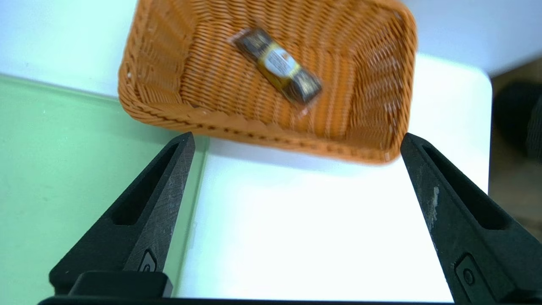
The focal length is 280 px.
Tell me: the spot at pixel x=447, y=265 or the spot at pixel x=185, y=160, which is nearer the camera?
The spot at pixel x=447, y=265.
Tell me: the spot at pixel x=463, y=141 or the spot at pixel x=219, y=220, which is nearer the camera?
The spot at pixel x=219, y=220.
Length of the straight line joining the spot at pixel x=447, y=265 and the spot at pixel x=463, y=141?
~398 mm.
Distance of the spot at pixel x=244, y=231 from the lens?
~337 mm.
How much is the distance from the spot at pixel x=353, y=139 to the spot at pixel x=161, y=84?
~237 mm.
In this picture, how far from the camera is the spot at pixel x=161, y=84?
~308 mm.
